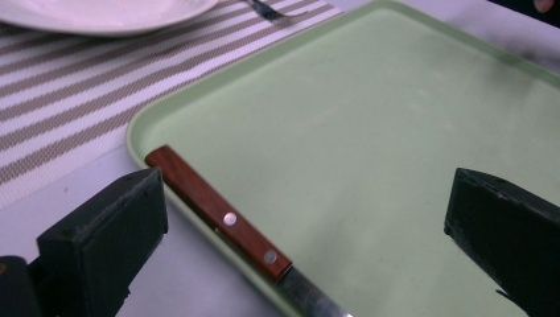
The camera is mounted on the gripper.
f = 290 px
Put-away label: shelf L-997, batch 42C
For this image, determine the depth of the spot at pixel (535, 275). Tell me briefly.
It's roughly 6.3 centimeters from the lens.
Okay, how far behind the knife seen at (225, 217) does the green tray seen at (370, 132) sit? Tell me briefly.
The green tray seen at (370, 132) is 7.9 centimeters farther back.
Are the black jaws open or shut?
open, spread apart
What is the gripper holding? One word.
nothing
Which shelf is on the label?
shelf L-997
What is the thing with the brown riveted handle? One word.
knife
